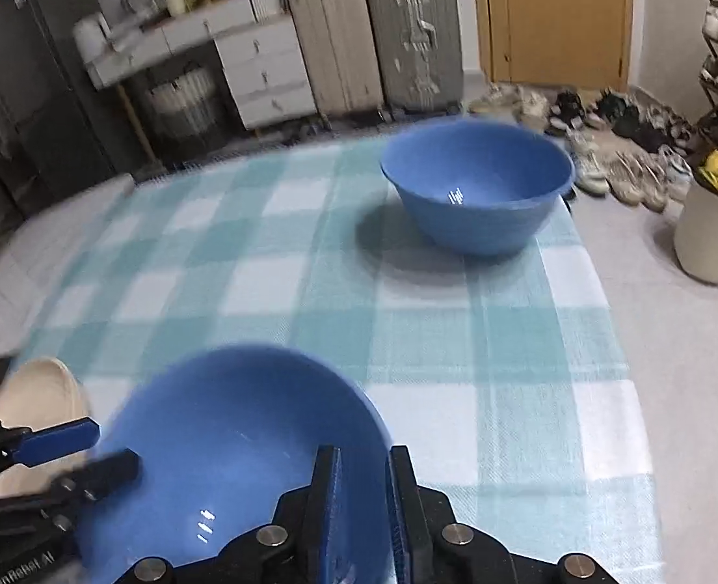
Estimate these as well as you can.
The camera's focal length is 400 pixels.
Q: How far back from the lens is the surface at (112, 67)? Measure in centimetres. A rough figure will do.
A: 138 cm
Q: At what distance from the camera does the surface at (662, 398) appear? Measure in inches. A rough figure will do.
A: 25 in
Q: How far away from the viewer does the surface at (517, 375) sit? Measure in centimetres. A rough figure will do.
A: 27 cm
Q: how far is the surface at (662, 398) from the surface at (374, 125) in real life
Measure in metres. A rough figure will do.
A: 1.49 m
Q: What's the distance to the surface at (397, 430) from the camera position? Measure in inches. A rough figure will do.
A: 10 in
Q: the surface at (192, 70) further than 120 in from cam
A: no
